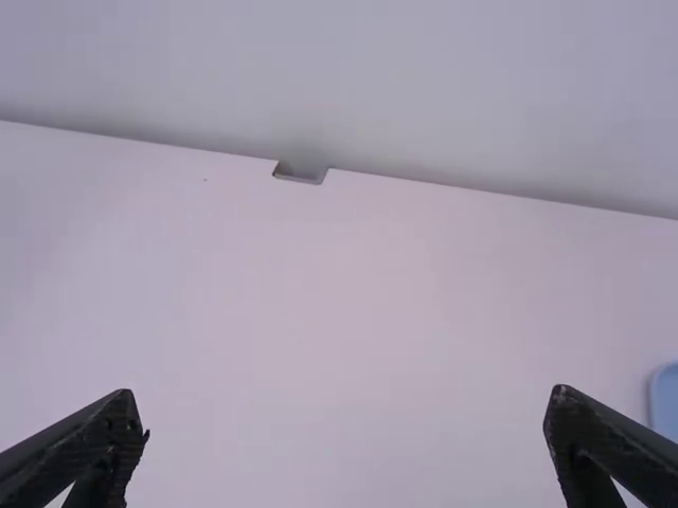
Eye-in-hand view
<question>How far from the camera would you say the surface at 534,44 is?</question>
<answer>362 millimeters</answer>
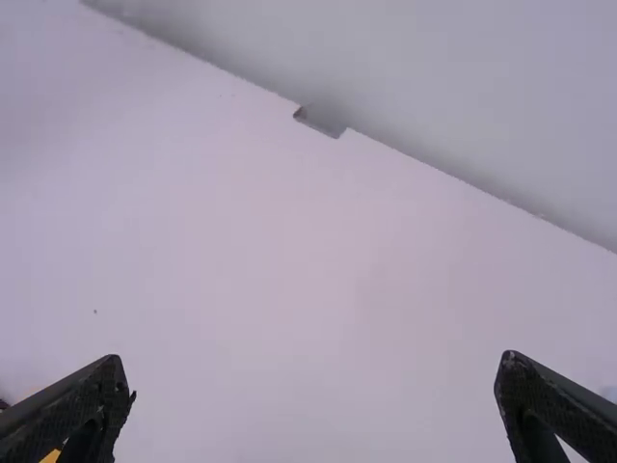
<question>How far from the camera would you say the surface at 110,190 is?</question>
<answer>356 millimeters</answer>
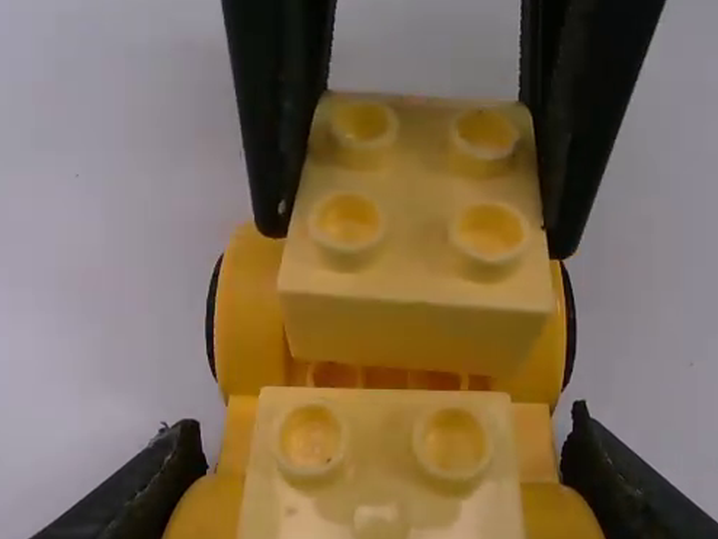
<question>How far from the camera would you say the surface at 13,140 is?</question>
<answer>160 millimeters</answer>
